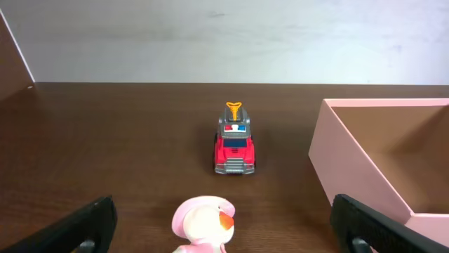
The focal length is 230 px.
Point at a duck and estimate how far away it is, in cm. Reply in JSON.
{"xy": [203, 223], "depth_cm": 22.8}
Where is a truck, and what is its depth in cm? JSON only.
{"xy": [235, 144], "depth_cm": 32.1}
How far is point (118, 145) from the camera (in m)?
0.402
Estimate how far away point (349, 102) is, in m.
0.324
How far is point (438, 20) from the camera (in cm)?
52.6
